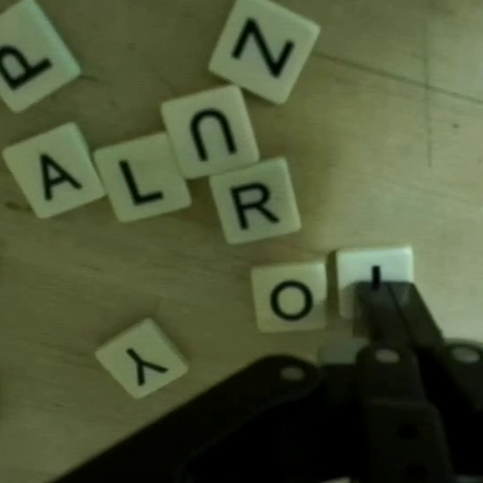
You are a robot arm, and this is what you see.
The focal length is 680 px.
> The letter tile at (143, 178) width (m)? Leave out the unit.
0.018
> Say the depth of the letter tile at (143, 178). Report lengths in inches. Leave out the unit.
6.3
